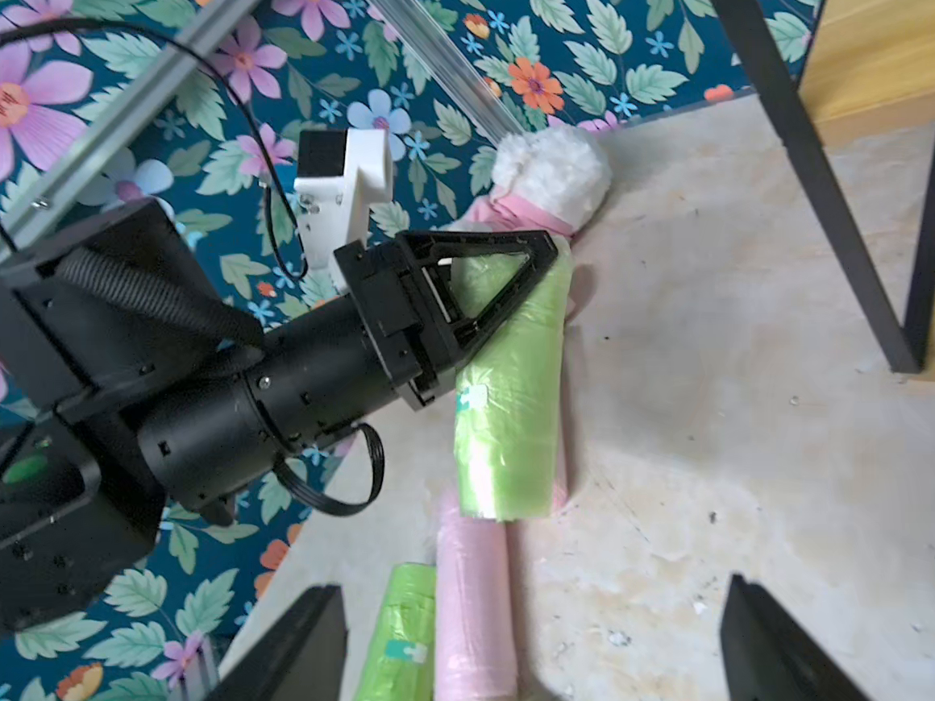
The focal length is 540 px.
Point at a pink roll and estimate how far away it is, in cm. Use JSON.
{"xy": [473, 621], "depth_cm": 33.6}
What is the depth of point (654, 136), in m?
0.589
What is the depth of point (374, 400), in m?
0.235
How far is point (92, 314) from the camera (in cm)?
19.4
